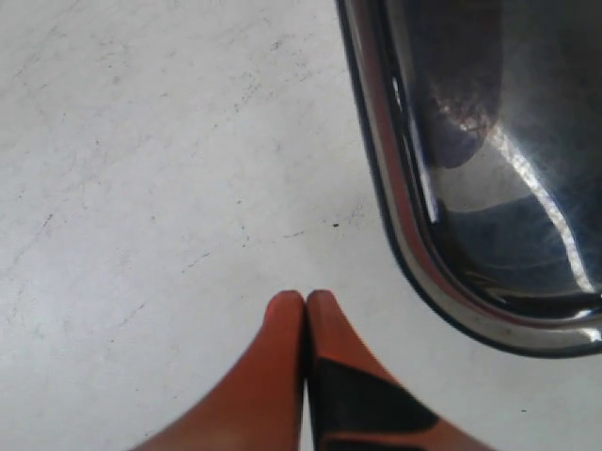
Say the depth of the spot at pixel x=354, y=312. A rough figure will do.
20 centimeters
For this image, is the spot at pixel x=369, y=425 less than 3 centimeters away from the camera? (Y/N)
N
Can you estimate how far the spot at pixel x=98, y=408 is from the spot at pixel x=354, y=312? A rough figure will do.
12 centimeters
